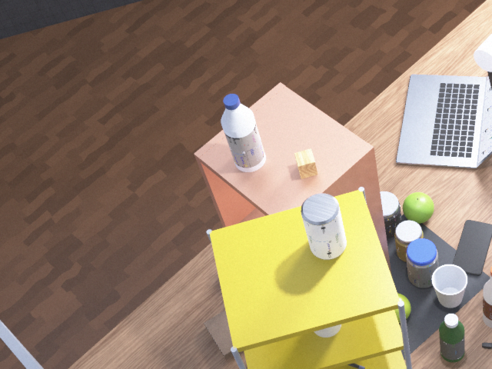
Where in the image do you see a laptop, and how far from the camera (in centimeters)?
(447, 122), 257.3 centimeters

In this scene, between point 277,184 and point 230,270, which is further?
point 277,184

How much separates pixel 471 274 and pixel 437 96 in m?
0.588

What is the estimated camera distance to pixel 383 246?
83.92 inches

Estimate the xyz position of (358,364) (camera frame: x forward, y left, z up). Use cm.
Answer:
(185.5, -22.8, -36.4)

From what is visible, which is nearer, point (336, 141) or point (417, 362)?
point (336, 141)

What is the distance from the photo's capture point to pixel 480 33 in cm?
275.9

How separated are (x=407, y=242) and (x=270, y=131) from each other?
0.560 metres

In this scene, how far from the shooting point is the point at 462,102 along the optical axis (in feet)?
8.542

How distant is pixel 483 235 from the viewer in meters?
2.346

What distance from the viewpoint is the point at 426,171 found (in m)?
2.506

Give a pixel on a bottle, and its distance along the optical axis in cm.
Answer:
(242, 135), 177.2 cm

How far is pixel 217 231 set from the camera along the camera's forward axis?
1.718 meters

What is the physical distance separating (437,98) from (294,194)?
977 millimetres

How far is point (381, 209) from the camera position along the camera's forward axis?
6.621 ft

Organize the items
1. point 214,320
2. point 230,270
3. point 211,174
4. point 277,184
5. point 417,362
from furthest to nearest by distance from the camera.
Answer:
point 214,320 > point 417,362 > point 211,174 > point 277,184 > point 230,270

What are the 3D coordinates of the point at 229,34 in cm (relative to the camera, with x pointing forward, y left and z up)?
(420.9, 7.6, 69.2)

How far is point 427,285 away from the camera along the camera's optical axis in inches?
90.03

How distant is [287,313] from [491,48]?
2.397 ft
